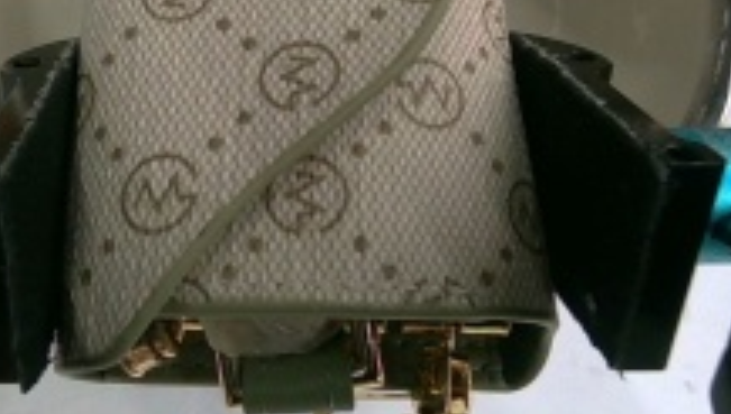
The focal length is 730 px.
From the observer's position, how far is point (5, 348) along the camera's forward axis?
0.257 ft

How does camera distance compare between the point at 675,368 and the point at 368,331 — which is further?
the point at 675,368

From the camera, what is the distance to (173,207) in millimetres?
86

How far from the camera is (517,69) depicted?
105mm

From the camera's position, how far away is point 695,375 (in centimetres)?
22.6

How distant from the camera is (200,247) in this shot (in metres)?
0.09

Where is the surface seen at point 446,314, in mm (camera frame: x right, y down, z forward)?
(9, 12, 90)

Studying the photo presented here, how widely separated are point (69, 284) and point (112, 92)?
2.5 centimetres

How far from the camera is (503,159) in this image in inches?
3.81

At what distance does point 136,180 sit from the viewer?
0.09 metres

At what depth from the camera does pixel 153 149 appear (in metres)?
0.09

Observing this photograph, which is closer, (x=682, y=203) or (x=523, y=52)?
(x=682, y=203)

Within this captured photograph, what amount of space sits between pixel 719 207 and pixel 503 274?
0.081 ft

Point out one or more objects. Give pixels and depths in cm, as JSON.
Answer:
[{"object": "monogrammed key pouch", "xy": [291, 65], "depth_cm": 9.0}]

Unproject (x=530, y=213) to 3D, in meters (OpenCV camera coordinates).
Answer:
(0.020, 0.001, 0.098)

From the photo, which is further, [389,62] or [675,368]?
[675,368]

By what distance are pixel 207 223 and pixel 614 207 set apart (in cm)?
4.6
